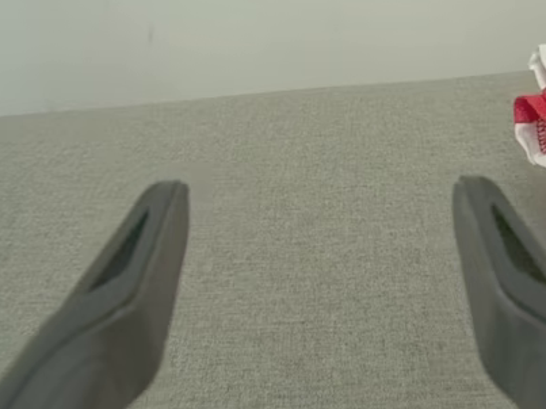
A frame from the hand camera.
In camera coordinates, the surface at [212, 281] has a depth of 11.7in.
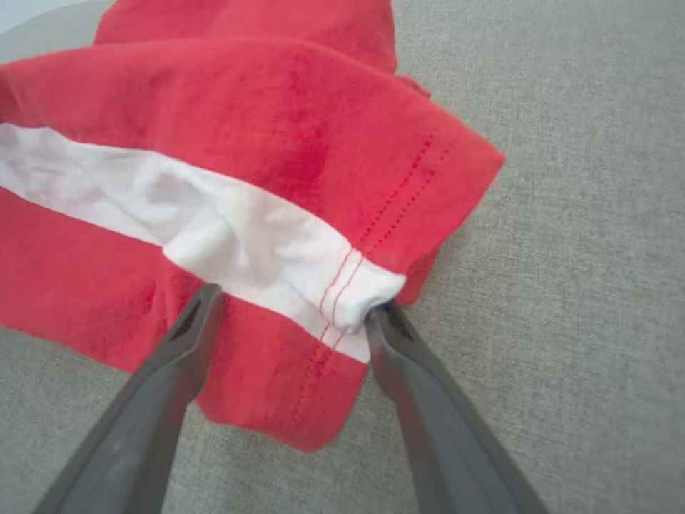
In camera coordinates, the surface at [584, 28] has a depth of 8.2in.
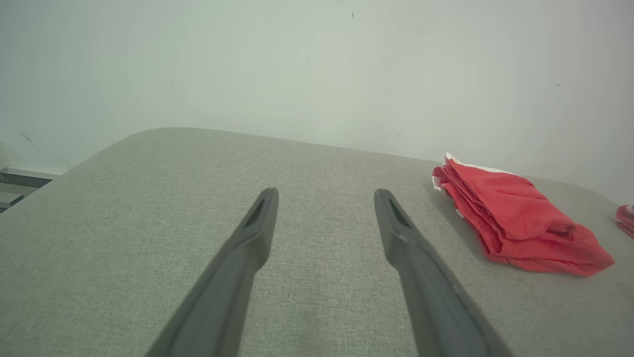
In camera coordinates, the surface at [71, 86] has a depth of 22.5in.
